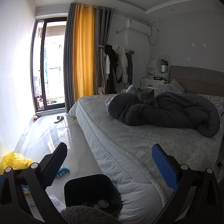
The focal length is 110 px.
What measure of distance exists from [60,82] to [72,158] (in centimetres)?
182.5

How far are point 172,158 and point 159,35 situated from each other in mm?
3187

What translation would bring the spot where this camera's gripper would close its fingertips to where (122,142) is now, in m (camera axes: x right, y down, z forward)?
(0.050, 0.096, 0.317)

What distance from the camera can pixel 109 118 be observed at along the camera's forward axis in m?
0.711

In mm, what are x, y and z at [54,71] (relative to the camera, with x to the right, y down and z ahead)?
(-1273, -907, 1969)

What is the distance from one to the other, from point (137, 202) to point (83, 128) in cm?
76.3

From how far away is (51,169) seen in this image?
0.225ft

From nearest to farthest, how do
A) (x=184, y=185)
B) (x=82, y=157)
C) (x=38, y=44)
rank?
(x=184, y=185) < (x=82, y=157) < (x=38, y=44)

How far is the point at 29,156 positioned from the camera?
2.637ft

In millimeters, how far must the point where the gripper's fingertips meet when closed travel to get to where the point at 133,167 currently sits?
265

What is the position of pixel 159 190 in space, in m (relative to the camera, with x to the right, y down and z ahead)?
(0.135, 0.218, 0.213)

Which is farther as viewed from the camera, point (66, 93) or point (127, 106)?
point (66, 93)

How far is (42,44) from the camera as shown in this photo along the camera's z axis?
1597 mm

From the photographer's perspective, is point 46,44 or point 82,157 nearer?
point 82,157

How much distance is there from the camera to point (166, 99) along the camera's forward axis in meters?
0.731

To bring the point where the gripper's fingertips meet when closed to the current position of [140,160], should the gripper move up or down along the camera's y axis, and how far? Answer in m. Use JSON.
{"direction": "down", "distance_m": 0.130}

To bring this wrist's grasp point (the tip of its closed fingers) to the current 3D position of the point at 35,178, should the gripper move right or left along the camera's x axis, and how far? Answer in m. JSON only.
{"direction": "left", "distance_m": 0.049}

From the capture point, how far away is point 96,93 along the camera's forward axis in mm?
2203

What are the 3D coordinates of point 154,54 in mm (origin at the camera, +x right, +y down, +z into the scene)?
(1205, -1626, 2480)

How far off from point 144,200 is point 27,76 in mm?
2357

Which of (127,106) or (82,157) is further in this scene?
(82,157)

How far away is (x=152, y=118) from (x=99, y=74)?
1.599 m

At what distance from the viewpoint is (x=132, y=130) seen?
54.1cm

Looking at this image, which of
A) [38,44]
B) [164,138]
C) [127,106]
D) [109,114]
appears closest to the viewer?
[164,138]

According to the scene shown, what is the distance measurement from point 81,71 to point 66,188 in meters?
1.953

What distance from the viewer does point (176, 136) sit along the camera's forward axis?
45.8 centimetres

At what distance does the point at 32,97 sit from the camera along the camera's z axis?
1.791m
